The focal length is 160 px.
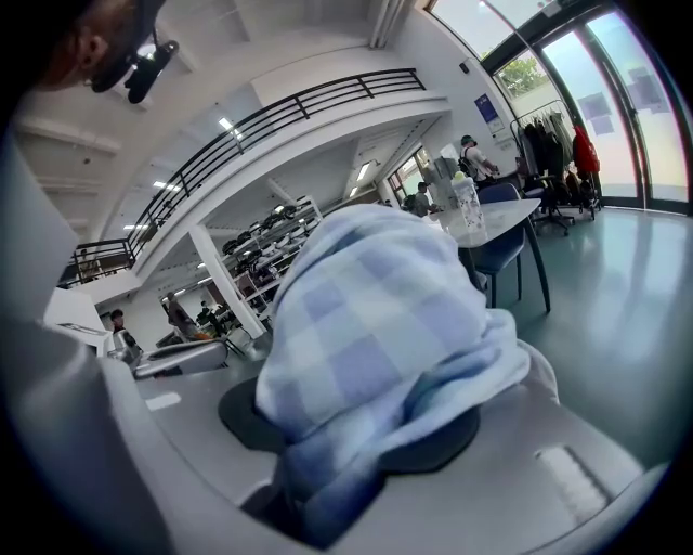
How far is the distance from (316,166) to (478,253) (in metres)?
3.494

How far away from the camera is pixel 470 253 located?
531 mm

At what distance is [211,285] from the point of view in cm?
504.4

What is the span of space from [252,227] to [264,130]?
167.8 centimetres

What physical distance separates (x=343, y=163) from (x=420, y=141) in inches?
80.65

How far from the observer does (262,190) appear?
2.951 metres

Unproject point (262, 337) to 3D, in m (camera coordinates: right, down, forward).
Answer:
(-1.543, 1.147, 2.599)

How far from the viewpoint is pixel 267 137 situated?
2093 millimetres

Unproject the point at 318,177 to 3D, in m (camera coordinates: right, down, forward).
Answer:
(-0.767, -2.417, 3.736)

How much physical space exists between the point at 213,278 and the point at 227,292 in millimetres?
356

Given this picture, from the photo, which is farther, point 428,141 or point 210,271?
point 428,141

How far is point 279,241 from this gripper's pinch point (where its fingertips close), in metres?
2.748

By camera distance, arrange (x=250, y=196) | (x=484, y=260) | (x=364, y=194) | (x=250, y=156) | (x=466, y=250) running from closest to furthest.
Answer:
(x=466, y=250), (x=484, y=260), (x=250, y=156), (x=250, y=196), (x=364, y=194)

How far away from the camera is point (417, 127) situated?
294.7 cm

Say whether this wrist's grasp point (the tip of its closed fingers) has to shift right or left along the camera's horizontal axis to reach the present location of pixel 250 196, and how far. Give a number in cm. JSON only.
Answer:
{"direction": "left", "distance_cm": 204.5}

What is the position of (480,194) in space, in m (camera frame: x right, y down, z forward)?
(0.945, -0.568, 0.925)

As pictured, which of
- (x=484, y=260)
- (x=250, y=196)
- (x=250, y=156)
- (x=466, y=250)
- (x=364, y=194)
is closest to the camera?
(x=466, y=250)

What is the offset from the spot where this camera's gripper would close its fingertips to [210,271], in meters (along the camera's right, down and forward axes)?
(-2.381, -0.082, 2.212)

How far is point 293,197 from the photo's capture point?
4222 mm

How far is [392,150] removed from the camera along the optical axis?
397.6 cm

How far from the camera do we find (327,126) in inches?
78.37

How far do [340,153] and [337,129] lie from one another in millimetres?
1059

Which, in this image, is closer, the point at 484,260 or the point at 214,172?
the point at 484,260

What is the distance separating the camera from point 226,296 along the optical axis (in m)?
2.445

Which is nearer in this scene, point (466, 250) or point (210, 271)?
point (466, 250)

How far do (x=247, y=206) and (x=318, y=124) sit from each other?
2415 mm
